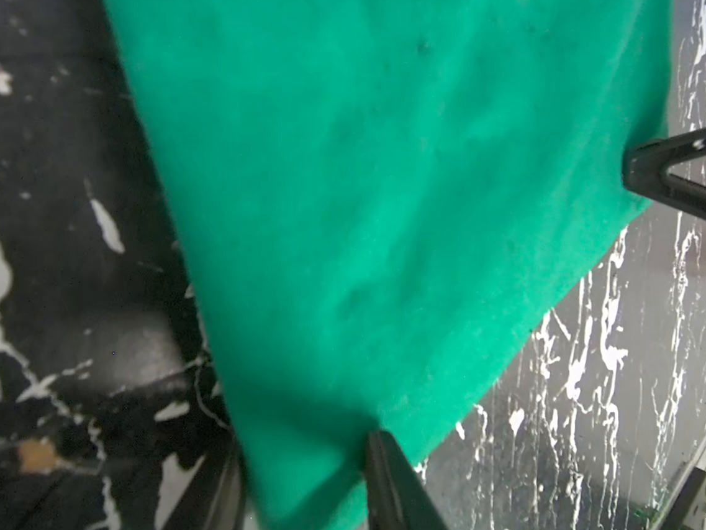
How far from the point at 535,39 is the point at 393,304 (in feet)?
0.251

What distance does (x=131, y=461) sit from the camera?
8.2cm

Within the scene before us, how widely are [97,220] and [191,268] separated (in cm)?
1.8

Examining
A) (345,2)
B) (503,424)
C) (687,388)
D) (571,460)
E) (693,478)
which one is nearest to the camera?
(345,2)

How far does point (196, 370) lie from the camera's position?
0.087 meters

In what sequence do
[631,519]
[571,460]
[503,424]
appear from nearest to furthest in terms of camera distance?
[503,424] < [571,460] < [631,519]

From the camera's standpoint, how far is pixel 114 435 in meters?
0.078

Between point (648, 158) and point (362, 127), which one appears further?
point (648, 158)

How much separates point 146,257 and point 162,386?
0.025 m

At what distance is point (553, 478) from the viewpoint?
0.737 ft

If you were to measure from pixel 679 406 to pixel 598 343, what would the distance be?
0.210 metres

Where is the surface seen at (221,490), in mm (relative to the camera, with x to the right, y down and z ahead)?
(-24, 38, 78)

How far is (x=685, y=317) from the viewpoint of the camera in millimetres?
359

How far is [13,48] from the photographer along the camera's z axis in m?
0.056

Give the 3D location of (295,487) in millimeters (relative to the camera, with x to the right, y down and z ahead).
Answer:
(-14, 47, 101)

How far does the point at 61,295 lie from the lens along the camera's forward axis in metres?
0.067

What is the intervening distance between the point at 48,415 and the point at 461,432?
5.16 inches

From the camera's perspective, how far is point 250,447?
0.093m

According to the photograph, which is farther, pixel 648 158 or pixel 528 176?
pixel 648 158

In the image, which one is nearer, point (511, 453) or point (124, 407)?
point (124, 407)

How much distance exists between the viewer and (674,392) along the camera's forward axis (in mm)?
365

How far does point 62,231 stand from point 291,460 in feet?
0.219

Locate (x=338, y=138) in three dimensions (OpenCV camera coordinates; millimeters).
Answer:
(-3, -24, 83)
